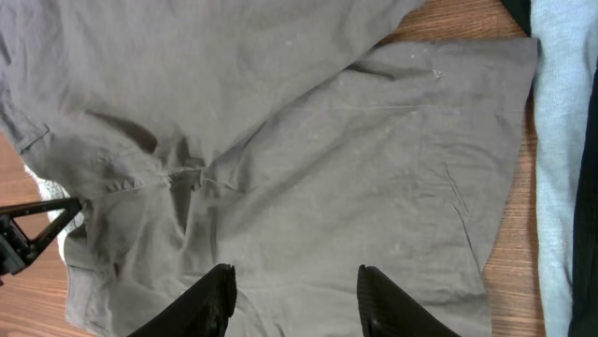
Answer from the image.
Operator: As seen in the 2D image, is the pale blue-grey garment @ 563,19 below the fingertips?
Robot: no
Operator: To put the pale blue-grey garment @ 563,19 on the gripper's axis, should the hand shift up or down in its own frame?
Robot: up
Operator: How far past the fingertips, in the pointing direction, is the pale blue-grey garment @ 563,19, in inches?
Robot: 4.8
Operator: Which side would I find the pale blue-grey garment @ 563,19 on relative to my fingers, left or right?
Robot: right
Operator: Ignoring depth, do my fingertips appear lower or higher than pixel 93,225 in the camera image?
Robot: lower
